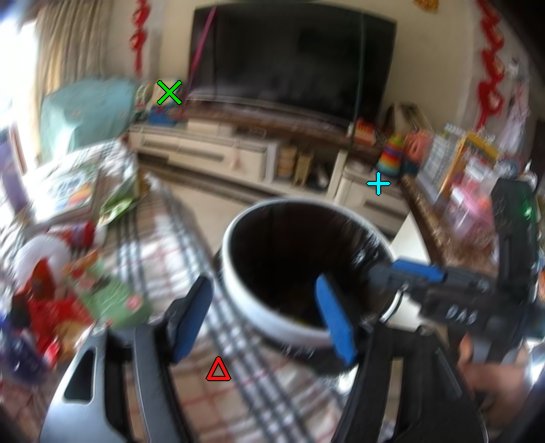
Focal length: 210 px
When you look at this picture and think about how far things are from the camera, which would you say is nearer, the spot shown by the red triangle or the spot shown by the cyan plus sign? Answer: spot shown by the red triangle
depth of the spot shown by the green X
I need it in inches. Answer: 46.1
